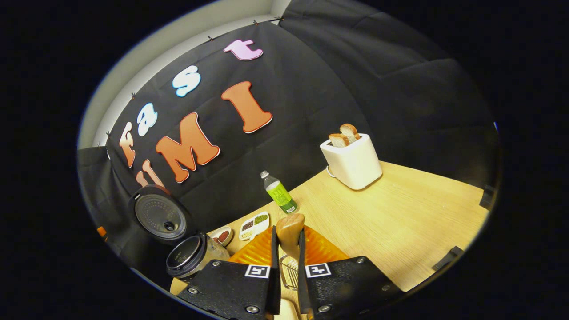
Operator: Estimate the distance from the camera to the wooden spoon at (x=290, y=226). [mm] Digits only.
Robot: 117
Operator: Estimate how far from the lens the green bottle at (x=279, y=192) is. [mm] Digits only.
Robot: 489
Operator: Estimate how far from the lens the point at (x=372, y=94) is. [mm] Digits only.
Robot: 553
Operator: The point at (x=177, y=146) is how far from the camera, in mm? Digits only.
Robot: 614
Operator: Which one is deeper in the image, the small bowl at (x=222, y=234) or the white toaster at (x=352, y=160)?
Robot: small bowl
